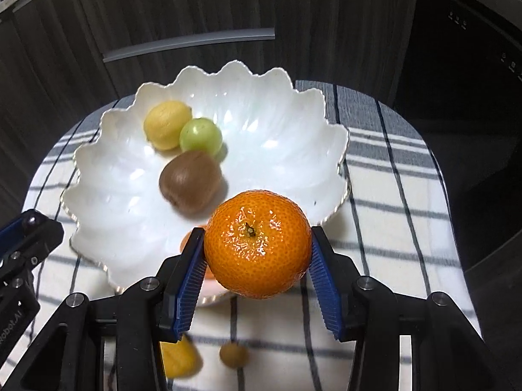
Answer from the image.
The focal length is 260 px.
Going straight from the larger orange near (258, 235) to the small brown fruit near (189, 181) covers 14.6cm.
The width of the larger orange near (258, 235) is 4.3cm.
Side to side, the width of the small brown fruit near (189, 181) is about 5.8cm.
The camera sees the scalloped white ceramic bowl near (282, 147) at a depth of 29.4cm.
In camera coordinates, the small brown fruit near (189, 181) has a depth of 22.8cm.
